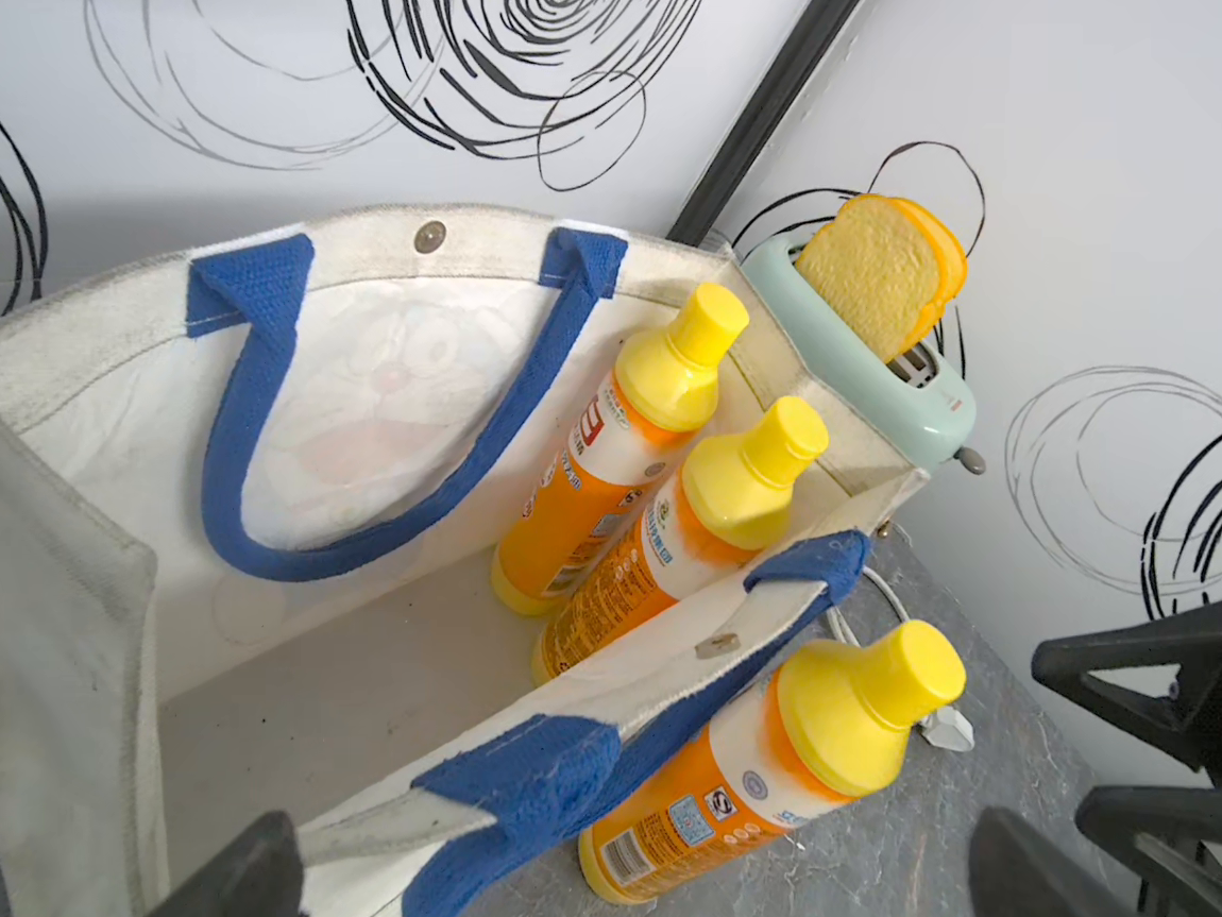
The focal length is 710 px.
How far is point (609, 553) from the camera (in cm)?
37.6
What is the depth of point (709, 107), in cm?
72.7
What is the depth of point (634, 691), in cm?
20.6
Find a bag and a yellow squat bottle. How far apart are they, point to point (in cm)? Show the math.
Bag: pixel (225, 478), depth ≈ 25.2 cm
Yellow squat bottle: pixel (805, 744), depth ≈ 26.0 cm
Gap in the image plane ≈ 22.6 cm
Depth gap = 26.0 - 25.2 = 0.8 cm
Distance = √(gap in the image plane² + depth gap²) = √(22.6² + 0.8²) = 22.6 cm
